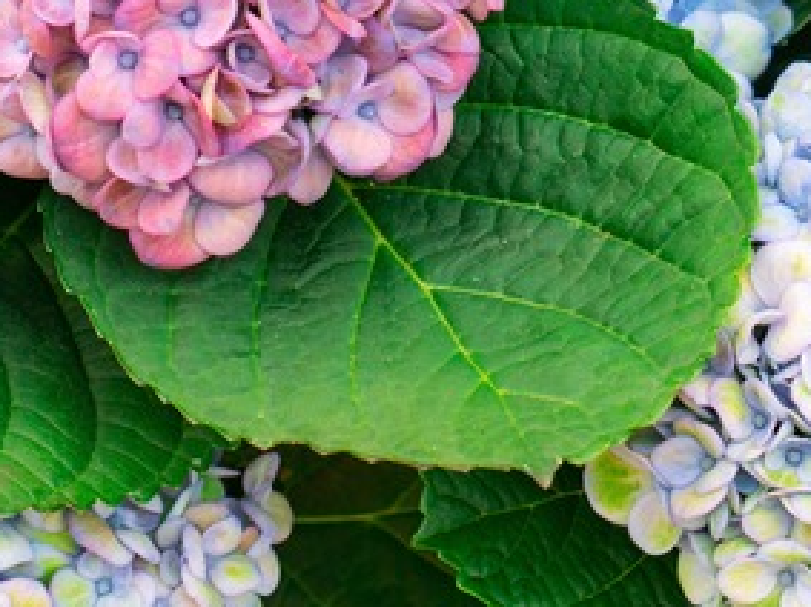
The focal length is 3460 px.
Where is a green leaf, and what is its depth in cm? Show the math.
Location: (474, 256)
Opposite edges: (164, 393), (749, 130)
Apparent size = sqrt((749 - 164)^2 + (393 - 130)^2) = 641 px
Actual size ≈ 15.4 cm
Distance from the camera = focal length * actual size / apparent size = 3460 * 15.4 / 641 = 83.1 cm
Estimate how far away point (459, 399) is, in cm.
80.6
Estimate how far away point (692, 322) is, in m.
0.814
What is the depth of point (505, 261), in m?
0.840
